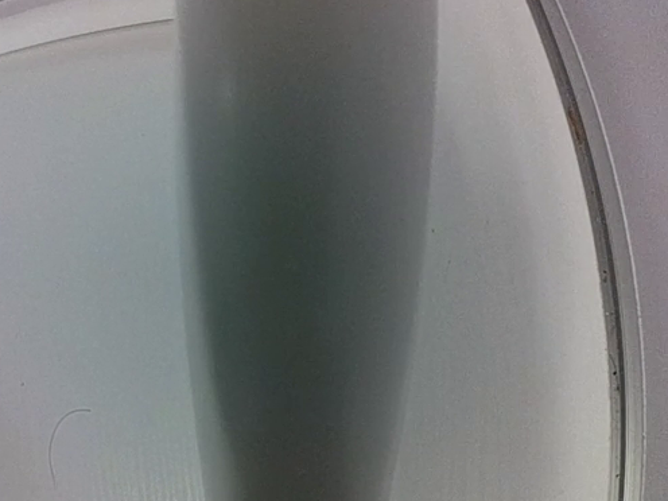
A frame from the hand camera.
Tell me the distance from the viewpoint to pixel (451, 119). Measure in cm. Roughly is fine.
20
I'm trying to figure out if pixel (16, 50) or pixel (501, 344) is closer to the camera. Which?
pixel (501, 344)
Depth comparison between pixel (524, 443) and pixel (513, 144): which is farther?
pixel (513, 144)
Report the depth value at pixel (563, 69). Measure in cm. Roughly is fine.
21
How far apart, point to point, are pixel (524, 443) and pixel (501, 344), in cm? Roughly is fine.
4
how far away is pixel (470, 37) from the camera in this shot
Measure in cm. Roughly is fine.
21
